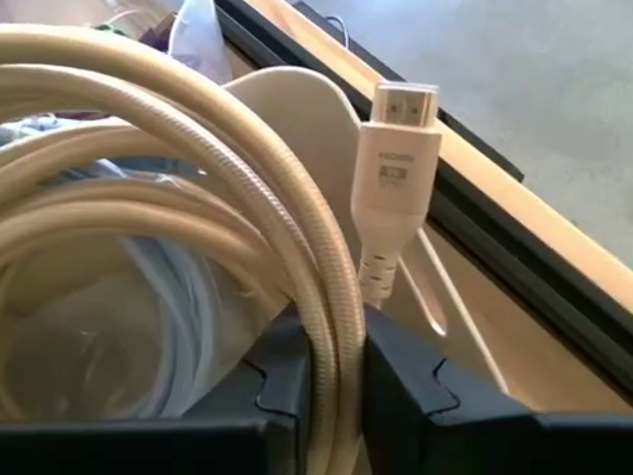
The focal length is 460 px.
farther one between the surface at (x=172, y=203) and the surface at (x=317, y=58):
the surface at (x=317, y=58)
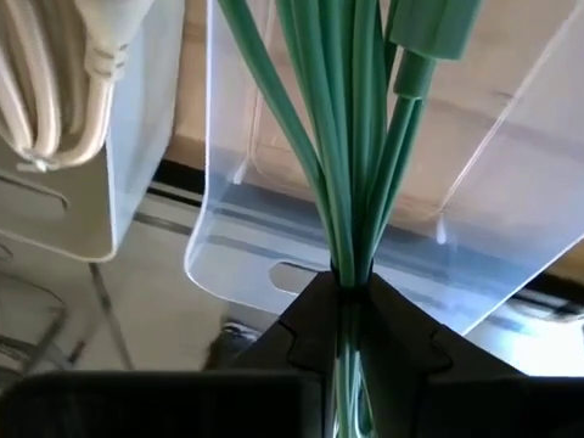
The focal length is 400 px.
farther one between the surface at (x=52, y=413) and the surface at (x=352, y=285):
the surface at (x=352, y=285)
